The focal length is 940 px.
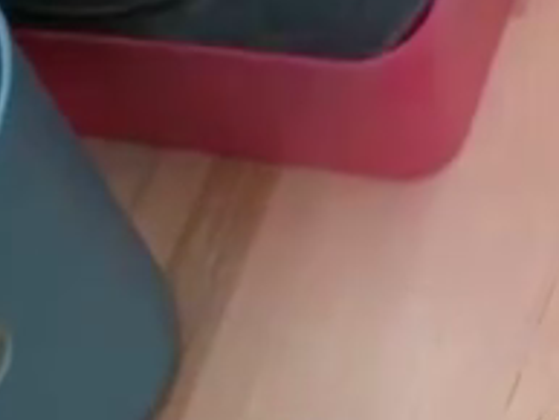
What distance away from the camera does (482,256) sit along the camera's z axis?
0.274m

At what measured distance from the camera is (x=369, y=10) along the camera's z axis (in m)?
0.312

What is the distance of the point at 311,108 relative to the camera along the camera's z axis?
0.287 metres

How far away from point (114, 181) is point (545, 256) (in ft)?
0.508

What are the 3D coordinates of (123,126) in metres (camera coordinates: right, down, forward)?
(-0.054, -0.028, 0.336)

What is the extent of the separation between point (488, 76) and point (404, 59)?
56mm

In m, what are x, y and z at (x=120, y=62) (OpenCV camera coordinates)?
(-0.049, -0.045, 0.304)

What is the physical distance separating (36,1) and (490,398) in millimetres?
183

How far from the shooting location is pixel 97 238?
0.767ft

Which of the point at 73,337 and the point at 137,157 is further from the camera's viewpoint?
the point at 137,157

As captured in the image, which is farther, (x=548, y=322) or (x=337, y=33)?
(x=337, y=33)

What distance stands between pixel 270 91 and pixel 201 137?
0.149 feet

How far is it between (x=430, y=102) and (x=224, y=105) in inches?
2.64

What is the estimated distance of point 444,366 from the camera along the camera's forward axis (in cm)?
26.0

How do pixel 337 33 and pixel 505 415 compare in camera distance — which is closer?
pixel 505 415

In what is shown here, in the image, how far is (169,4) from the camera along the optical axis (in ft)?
0.996

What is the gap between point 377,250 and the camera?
0.942 ft

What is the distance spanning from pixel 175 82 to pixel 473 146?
0.312 feet

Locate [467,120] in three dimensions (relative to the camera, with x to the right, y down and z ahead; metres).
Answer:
(0.059, -0.027, 0.292)

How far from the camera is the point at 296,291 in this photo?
0.951 feet

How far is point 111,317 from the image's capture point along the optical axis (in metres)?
0.246
